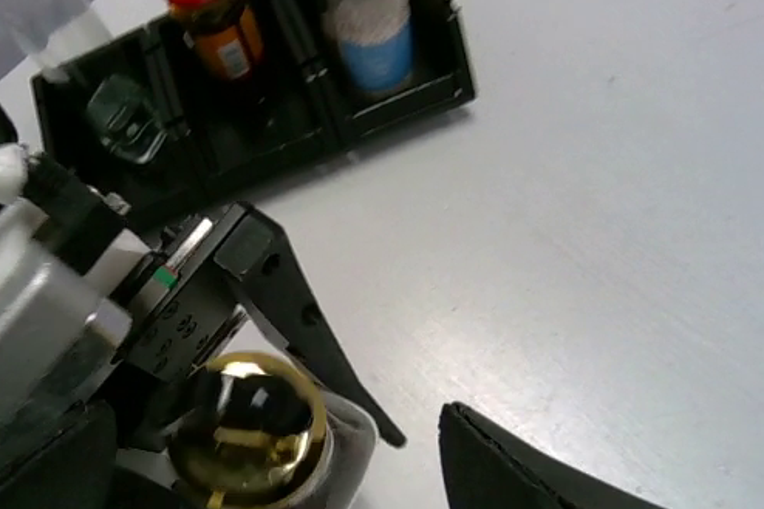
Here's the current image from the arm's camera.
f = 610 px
The lateral offset of the white-capped jar @ column 368, row 20 from the gripper fingertips is 0.053 meters right.
To be level with the white-capped jar @ column 368, row 20, the gripper must still advance 0.383 meters.
